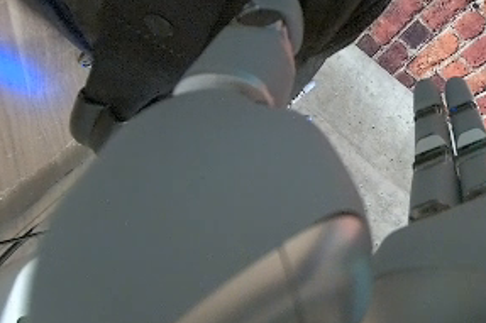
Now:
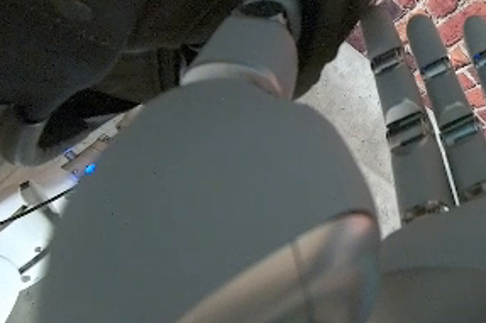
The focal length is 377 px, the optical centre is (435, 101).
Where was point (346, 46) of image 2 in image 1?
[375, 67]
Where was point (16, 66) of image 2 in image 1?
[113, 74]
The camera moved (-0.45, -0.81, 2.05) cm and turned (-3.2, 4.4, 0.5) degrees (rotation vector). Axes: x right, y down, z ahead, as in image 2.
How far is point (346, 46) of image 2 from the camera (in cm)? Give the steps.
Same point in image 1: (375, 67)
Lens distortion: small
With the camera's turn undone = (375, 67) rotated by (3.2, -4.4, -0.5) degrees = (344, 46)
Shift in x = 344 - 346 = -2 px, too small to triangulate
Depth by eye: about 108.4 cm
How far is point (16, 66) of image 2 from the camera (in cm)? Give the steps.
Same point in image 1: (113, 74)
Lens distortion: small
With the camera's turn undone = (113, 74) rotated by (3.2, -4.4, -0.5) degrees = (57, 53)
Shift in x = 57 - 16 = 41 px
Pixels from centre = 57 - 435 = -378 px
Depth = (focal length * move right - pixels from centre * move ahead) / shift = (377 * (-0.45) - (-378) * 2.05) / 41 = (-169.65 - (-774.9)) / 41 = 605.25 / 41 = 14.8 cm
